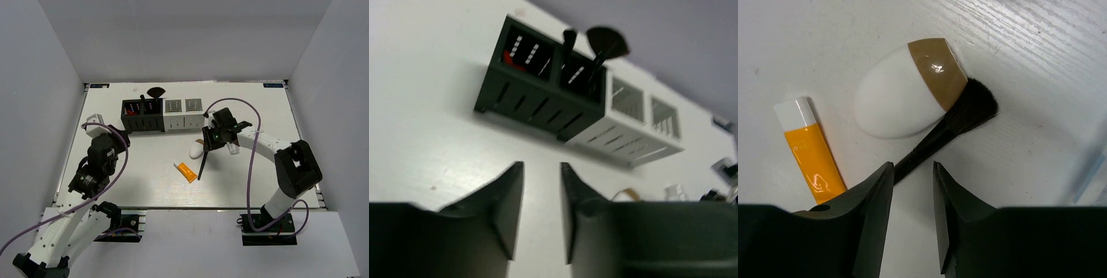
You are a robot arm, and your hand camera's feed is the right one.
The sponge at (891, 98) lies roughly 56 mm from the fingertips.
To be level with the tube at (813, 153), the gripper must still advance 47 mm.
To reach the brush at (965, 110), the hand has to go right.
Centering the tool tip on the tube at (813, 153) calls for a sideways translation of 100 mm to the left.
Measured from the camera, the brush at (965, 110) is 164 mm away.
